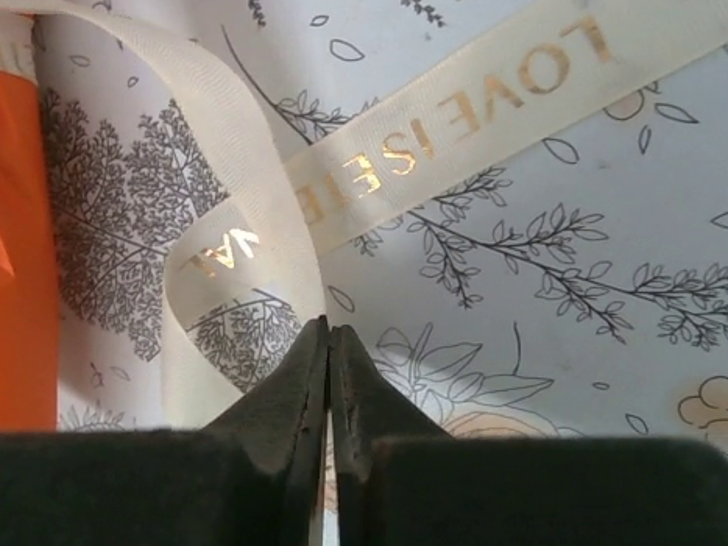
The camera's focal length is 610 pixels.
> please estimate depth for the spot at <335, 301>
About 15.6 cm
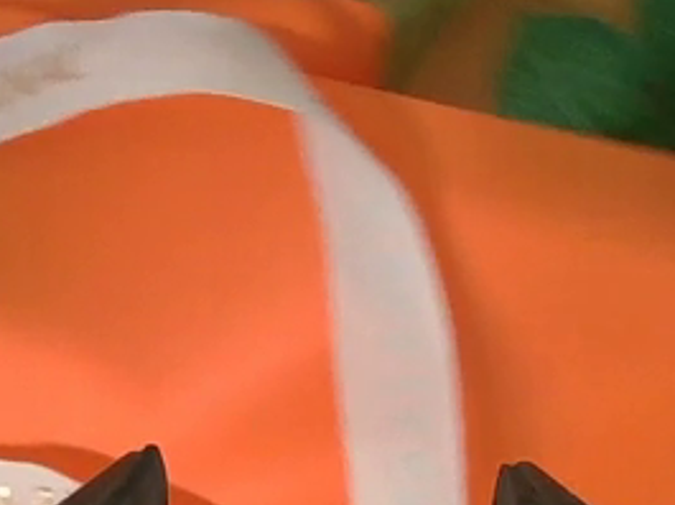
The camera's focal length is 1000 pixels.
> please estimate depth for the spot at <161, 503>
About 14.3 cm
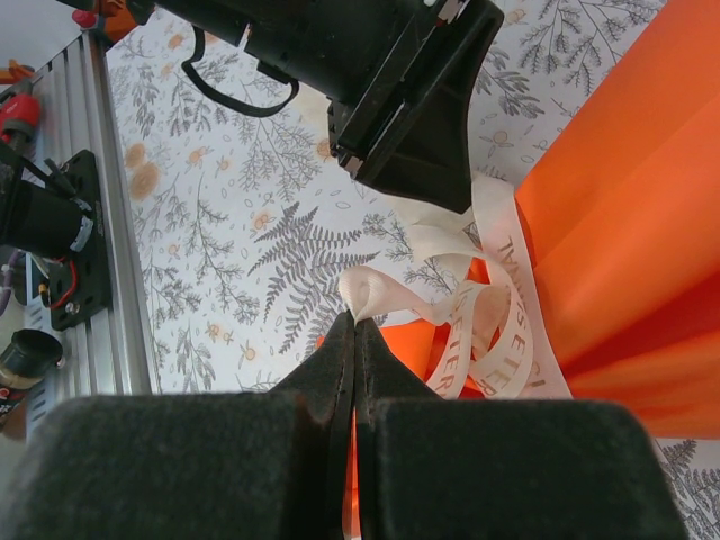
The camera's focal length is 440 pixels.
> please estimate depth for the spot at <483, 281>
About 21.2 cm
